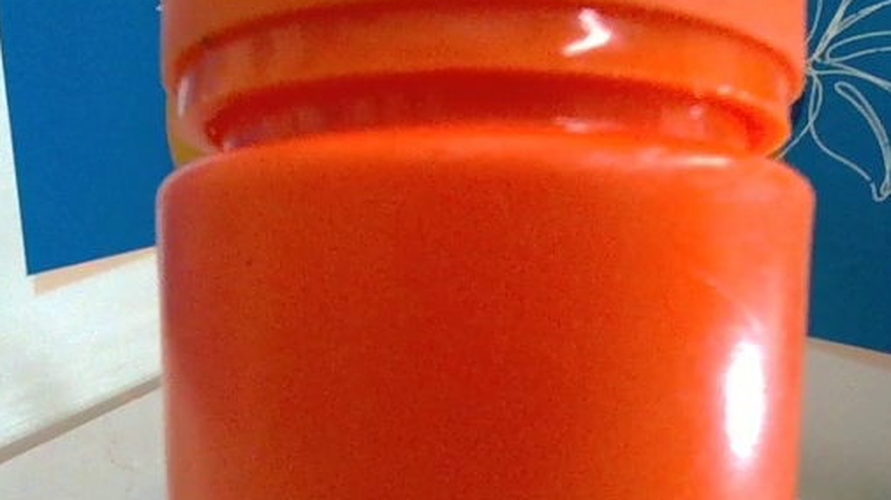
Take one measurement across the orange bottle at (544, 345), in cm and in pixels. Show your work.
Physical size ≈ 5.0 cm
Edges: (166, 345), (800, 345)
Apparent size = 800 - 166 = 634 px
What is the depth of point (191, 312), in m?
0.053
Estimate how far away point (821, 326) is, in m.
0.594
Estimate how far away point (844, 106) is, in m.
0.542
